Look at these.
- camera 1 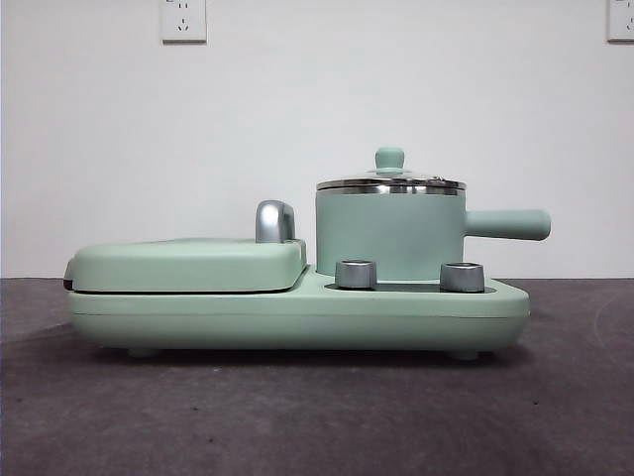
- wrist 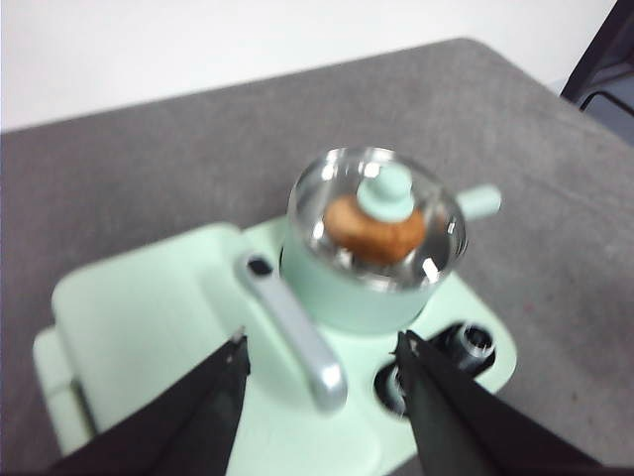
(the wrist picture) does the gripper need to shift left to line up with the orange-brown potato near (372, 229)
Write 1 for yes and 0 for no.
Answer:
0
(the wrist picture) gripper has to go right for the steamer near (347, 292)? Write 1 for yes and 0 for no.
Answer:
1
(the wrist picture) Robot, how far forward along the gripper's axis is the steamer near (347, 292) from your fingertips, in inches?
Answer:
8.5 in
